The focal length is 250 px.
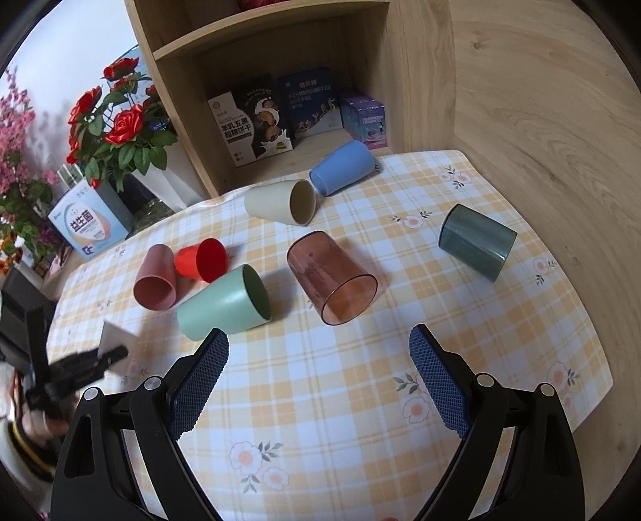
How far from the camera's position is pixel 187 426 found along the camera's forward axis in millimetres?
66

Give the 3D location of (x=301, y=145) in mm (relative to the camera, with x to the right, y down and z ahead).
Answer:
(-40, -337, 636)

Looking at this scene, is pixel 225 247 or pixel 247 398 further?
pixel 225 247

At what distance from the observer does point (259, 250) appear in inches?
14.69

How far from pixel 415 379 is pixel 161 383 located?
0.738 feet

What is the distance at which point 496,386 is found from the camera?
0.062m

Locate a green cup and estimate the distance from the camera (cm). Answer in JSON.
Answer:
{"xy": [224, 305], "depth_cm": 24.7}

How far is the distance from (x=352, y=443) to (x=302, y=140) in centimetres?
71.6

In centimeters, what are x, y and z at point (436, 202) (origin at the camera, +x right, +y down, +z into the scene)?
(19.8, -10.6, 36.5)

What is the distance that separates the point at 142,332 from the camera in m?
0.319

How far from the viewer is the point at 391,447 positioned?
17.8 centimetres

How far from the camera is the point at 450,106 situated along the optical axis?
382 mm

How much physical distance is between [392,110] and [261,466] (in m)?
0.631

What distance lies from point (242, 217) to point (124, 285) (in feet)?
0.969

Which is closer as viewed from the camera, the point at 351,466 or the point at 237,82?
the point at 351,466

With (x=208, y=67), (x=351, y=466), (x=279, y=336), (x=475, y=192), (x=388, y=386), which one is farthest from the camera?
(x=208, y=67)

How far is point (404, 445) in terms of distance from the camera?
17.6cm

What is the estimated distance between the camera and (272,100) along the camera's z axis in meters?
0.514

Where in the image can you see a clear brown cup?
(333, 277)
